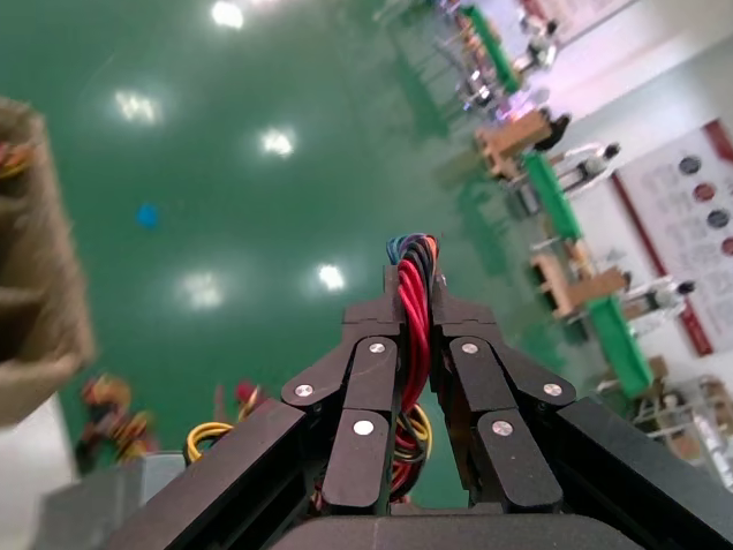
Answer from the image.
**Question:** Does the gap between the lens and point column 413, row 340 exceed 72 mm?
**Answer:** Yes

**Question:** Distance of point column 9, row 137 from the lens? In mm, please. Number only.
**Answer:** 472

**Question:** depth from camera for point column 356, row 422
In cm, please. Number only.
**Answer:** 9

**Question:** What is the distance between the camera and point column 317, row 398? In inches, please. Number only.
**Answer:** 4

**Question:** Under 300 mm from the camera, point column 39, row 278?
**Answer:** No

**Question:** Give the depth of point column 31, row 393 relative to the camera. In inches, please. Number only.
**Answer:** 16

